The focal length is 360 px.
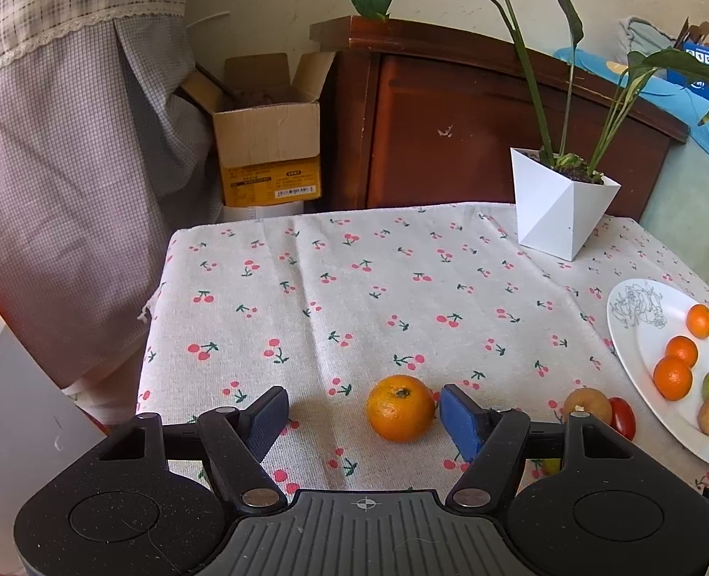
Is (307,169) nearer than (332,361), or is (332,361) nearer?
(332,361)

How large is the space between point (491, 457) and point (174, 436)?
8.1 centimetres

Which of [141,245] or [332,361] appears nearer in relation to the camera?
[332,361]

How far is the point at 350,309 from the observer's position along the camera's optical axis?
0.736 feet

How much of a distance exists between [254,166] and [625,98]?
0.418 meters

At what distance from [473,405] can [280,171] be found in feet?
1.299

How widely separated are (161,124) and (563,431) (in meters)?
0.402

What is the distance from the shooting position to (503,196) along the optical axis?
0.361 metres

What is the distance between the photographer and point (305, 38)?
546mm

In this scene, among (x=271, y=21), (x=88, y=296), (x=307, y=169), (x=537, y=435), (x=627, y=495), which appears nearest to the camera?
(x=627, y=495)

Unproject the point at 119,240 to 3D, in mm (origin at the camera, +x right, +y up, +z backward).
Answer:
(-250, 54, -323)

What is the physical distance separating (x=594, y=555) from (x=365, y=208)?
1.116 feet

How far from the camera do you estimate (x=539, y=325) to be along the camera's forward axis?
0.739 ft

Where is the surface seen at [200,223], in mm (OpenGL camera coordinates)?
(-201, 85, -436)

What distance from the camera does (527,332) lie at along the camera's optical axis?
0.219 meters

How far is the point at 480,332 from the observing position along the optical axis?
21.9 cm

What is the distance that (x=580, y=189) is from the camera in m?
0.249

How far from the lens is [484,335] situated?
0.711 feet

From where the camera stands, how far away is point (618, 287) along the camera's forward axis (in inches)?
9.73

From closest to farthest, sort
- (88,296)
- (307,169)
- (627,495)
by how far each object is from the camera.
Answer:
(627,495)
(88,296)
(307,169)

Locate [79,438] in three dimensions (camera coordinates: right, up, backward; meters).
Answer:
(-0.259, -0.135, -0.242)

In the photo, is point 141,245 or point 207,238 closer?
point 207,238

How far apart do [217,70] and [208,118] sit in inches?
10.72
